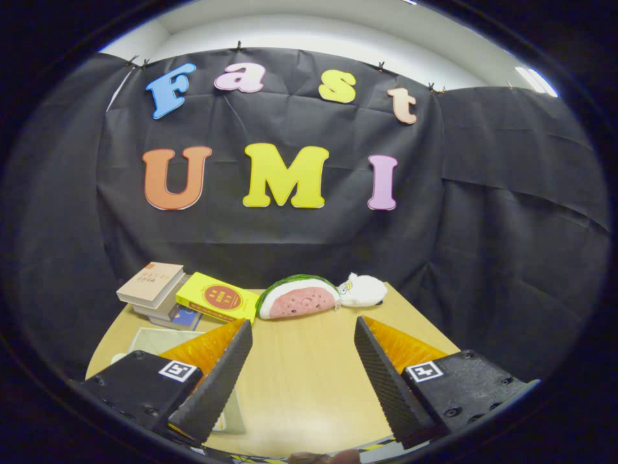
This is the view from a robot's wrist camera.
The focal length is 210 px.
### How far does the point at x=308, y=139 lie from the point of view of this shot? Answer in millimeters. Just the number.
817

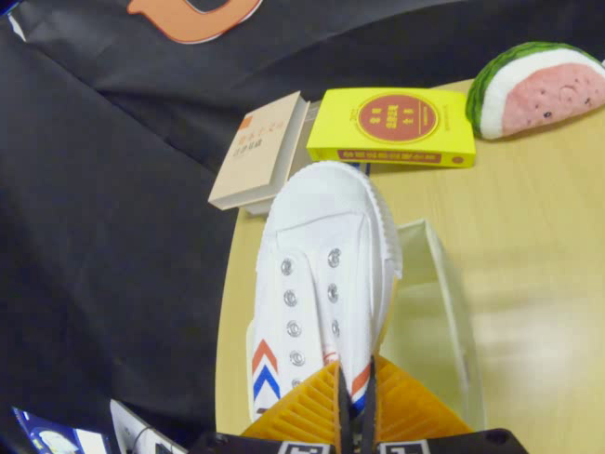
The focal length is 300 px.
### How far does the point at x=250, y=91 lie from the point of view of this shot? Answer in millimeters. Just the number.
713

